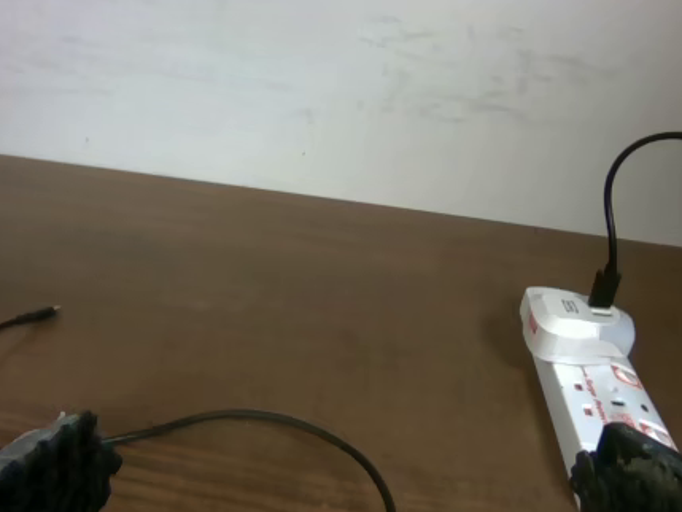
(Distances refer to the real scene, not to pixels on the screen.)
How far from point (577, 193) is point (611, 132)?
0.08 m

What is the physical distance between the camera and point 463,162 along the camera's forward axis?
60.1 centimetres

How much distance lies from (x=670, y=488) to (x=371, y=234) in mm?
491

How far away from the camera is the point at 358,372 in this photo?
14.34 inches

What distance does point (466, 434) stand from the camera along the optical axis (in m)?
0.32

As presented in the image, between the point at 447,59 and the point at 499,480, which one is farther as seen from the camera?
the point at 447,59

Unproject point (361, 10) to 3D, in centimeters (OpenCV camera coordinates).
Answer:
(2.2, -25.5, 53.3)

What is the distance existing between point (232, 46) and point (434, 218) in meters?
0.30

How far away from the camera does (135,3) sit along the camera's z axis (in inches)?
21.71

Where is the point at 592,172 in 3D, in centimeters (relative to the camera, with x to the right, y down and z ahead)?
(29.3, -9.8, 59.3)

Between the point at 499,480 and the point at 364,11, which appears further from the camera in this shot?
the point at 364,11

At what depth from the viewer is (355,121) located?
0.59m

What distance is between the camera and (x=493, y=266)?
52.6 centimetres

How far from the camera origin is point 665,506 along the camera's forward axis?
7.2 cm

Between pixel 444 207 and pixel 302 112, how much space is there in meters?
0.20

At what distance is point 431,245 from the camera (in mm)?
551

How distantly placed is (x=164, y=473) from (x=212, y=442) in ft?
0.10

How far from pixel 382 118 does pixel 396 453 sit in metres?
0.39

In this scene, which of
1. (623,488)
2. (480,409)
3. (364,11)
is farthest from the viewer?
(364,11)

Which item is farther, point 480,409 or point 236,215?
point 236,215

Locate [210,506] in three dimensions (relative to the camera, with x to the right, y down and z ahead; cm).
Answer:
(-6.7, 12.9, 26.5)

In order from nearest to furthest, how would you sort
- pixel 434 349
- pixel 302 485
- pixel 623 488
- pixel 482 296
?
1. pixel 623 488
2. pixel 302 485
3. pixel 434 349
4. pixel 482 296

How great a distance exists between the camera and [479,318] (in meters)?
0.44
